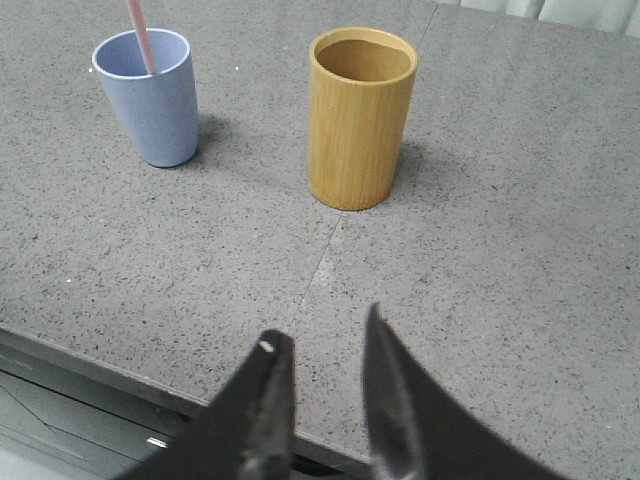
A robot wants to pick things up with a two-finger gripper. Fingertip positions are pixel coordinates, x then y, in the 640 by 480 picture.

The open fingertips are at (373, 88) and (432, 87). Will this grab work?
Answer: Yes

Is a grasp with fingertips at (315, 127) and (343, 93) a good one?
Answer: Yes

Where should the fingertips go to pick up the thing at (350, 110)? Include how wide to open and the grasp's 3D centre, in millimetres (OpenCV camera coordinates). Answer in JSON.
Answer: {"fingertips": [[303, 82], [418, 92]], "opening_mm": 90, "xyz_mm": [34, -111, 388]}

